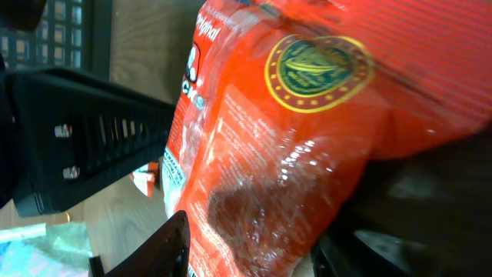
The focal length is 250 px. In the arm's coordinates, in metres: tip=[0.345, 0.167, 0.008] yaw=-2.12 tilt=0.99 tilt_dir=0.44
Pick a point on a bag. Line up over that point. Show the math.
Bag: pixel (334, 84)
Going straight down, the gripper lands at: (243, 229)
Error right in the picture ≈ 0.037 m
Error up in the picture ≈ 0.049 m
Picture right, in the arm's axes = (cos(yaw), sin(yaw)) = (cos(-2.12), sin(-2.12)) = (-0.522, -0.853)
Picture up, in the arm's axes = (-sin(yaw), cos(yaw)) = (0.853, -0.522)
Move = error right * picture right + error up * picture up = 0.037 * (-0.522, -0.853) + 0.049 * (0.853, -0.522) = (0.022, -0.057) m
New position = tip + move = (0.345, 0.167) + (0.022, -0.057) = (0.367, 0.110) m
Distance to move = sqrt(0.022^2 + (-0.057)^2) = 0.061 m
Already lined up (within 0.02 m)? 0.061 >= 0.02, so no
